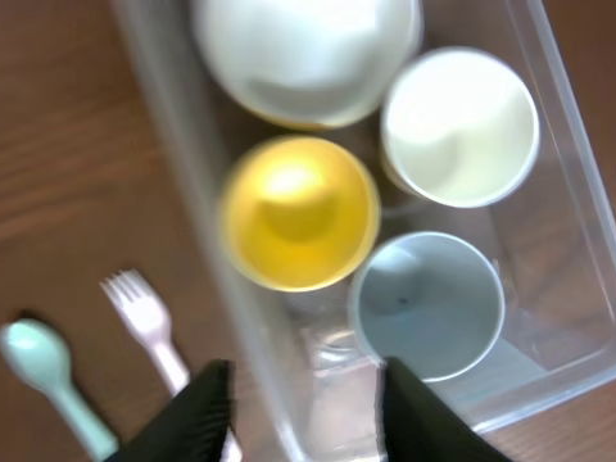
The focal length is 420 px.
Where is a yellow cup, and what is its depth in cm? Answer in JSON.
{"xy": [299, 203], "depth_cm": 22.7}
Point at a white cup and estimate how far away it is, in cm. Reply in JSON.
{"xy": [460, 123], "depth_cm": 25.5}
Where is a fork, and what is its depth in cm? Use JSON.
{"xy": [134, 297], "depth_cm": 29.9}
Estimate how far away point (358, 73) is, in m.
0.27
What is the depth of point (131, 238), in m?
0.30
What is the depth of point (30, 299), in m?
0.30
